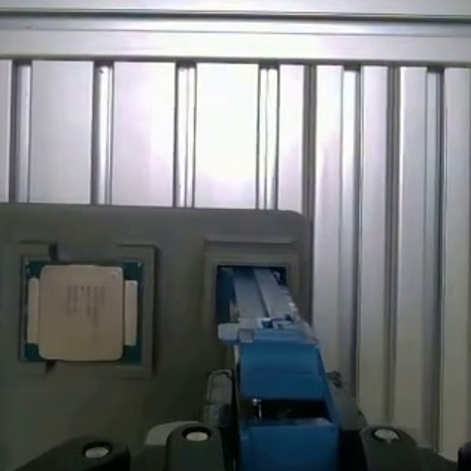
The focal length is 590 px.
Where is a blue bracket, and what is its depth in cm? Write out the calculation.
Pixel: (283, 397)
Edge pixels: (237, 395), (327, 382)
Span in the image = √((327 − 237)² + (395 − 382)²) = 91 px
Physical span ≈ 1.7 cm
Distance = focal length × physical span / span in the image = 590 × 1.7 / 91 = 11.0 cm
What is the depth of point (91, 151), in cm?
27.9
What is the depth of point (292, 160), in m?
0.280
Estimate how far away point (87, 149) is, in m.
0.279
